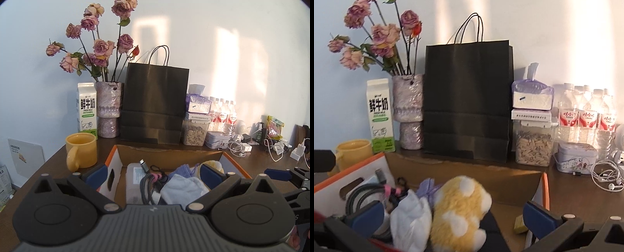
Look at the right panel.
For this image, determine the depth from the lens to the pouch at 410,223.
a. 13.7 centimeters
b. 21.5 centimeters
b. 21.5 centimeters

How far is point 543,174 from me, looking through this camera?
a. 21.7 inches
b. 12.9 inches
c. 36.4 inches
b. 12.9 inches

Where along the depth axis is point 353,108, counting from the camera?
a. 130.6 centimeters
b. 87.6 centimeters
b. 87.6 centimeters

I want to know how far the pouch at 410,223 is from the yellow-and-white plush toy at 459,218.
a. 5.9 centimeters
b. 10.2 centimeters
a. 5.9 centimeters

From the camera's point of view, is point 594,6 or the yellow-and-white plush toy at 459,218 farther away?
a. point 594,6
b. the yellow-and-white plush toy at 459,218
a. point 594,6

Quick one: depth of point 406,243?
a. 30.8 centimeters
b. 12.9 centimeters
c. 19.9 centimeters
c. 19.9 centimeters

